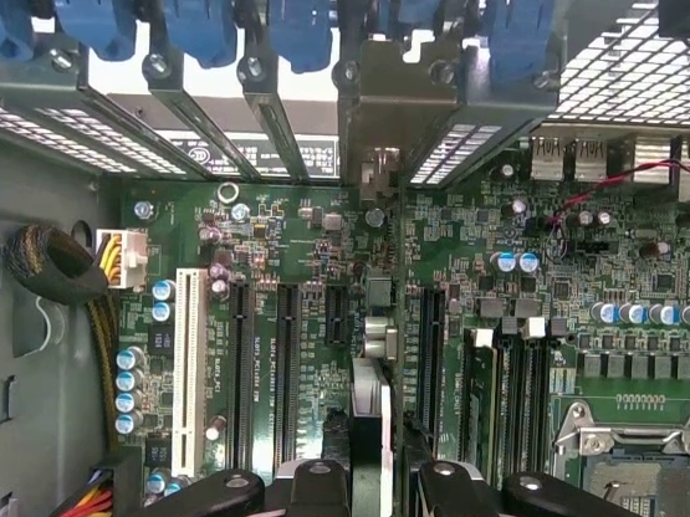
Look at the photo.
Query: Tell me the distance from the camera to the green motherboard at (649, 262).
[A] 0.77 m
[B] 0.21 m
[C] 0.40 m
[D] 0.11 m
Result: B
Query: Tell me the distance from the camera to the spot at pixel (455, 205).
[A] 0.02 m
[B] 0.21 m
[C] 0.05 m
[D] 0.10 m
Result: B
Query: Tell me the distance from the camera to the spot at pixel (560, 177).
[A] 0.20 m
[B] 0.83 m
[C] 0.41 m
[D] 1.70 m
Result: A
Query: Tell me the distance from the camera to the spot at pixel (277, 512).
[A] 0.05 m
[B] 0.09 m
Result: B
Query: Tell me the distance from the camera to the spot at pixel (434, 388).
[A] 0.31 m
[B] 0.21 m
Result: B
